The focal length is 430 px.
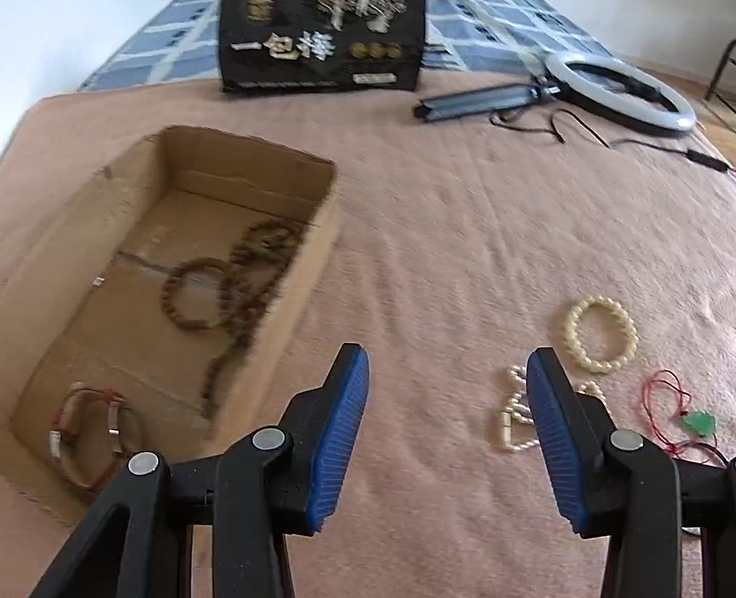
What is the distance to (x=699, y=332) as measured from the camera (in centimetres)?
26.7

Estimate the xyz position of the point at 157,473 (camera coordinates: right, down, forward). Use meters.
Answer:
(-0.043, 0.035, 0.075)

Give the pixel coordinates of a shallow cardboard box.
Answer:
[64,254]

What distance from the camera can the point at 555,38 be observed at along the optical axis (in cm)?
72.1

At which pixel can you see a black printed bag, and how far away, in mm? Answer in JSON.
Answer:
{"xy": [324, 29], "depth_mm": 405}

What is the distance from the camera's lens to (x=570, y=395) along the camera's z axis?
9.0cm

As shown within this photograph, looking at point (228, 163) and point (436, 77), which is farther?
point (436, 77)

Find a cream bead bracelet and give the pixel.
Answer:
(602,332)

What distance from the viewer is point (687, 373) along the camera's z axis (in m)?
0.245

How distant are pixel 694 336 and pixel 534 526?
200 millimetres

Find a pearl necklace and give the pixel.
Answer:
(509, 415)

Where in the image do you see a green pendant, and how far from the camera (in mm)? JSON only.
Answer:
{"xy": [696, 422], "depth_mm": 222}

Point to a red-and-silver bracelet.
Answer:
(92, 436)

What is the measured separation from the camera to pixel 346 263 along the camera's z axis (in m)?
0.304

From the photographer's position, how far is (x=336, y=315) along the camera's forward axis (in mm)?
277

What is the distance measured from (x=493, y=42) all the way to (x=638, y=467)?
77.6 cm

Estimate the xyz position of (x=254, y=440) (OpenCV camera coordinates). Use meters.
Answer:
(-0.024, 0.029, 0.083)

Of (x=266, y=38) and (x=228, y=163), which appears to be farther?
(x=266, y=38)

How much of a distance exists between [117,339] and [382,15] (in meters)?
0.410

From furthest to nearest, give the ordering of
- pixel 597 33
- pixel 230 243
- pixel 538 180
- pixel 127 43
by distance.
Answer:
pixel 597 33 > pixel 127 43 > pixel 538 180 > pixel 230 243

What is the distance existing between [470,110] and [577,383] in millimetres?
315

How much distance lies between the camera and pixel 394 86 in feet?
1.498

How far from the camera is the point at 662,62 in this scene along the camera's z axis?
4.850 ft
